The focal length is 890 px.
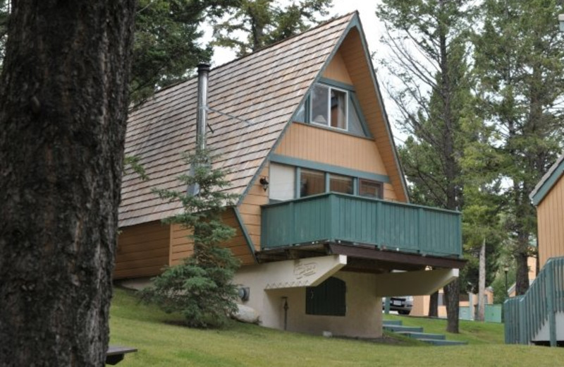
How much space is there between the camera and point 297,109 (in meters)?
20.4

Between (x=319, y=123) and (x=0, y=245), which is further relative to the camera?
(x=319, y=123)

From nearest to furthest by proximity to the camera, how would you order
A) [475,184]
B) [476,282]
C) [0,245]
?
[0,245] < [475,184] < [476,282]

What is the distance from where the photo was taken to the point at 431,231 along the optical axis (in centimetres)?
2091

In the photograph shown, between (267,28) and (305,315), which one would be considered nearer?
(305,315)

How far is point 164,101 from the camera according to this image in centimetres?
2694

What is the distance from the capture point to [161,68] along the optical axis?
24391 mm

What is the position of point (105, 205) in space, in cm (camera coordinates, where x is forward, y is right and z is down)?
(412, -82, 10)

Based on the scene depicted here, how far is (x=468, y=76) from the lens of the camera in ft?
96.3

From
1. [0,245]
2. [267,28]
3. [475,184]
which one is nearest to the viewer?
[0,245]

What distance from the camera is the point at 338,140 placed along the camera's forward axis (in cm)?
2280

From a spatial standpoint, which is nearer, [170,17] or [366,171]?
[366,171]

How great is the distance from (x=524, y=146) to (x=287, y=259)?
11.3 meters

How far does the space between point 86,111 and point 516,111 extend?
25.9 meters

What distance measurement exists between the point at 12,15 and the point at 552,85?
86.0 feet

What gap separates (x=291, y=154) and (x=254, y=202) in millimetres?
1724

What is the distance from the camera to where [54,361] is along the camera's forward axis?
12.7 feet

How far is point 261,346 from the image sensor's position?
1539 cm

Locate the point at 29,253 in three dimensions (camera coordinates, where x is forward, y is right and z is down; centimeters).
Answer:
(395, -112, 31)

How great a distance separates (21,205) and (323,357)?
37.2 feet

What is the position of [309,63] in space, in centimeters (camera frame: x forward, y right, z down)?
(2144, 67, -290)

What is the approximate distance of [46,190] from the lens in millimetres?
3990

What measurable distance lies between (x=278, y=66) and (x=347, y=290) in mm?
5963
